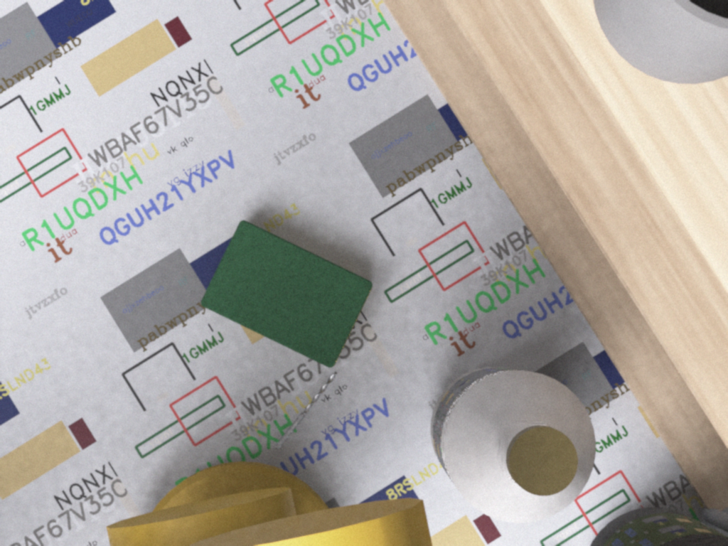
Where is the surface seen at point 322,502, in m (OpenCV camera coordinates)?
(-0.025, 0.136, 1.044)

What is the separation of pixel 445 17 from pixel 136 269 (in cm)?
24.2

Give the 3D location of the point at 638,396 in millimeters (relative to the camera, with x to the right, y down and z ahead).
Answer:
(165, 74, 1057)

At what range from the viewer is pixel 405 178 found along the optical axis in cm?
107.3

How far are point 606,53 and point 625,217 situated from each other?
0.221 metres

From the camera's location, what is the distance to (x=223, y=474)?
1.030 metres

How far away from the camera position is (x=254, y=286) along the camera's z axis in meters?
1.037

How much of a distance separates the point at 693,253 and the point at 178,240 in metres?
0.352

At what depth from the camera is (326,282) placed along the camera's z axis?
3.404ft

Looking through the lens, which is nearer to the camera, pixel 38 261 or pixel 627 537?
pixel 627 537

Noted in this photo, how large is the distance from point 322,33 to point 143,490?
29.9cm

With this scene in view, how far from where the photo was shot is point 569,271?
1.060 metres

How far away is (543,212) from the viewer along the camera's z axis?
41.79 inches

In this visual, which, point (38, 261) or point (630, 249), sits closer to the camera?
point (630, 249)

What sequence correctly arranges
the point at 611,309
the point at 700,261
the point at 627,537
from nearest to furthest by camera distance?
the point at 700,261, the point at 627,537, the point at 611,309

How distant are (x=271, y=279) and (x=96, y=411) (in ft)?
0.452

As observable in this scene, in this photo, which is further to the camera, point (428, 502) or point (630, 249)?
point (428, 502)

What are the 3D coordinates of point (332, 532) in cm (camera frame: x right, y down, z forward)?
(-1.1, 9.3, 63.1)

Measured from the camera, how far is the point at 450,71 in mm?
1065

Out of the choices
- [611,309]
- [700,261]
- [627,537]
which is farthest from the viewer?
[611,309]

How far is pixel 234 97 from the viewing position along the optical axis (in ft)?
3.527

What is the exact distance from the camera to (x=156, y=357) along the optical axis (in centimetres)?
106.8

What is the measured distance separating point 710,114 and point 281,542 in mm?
218
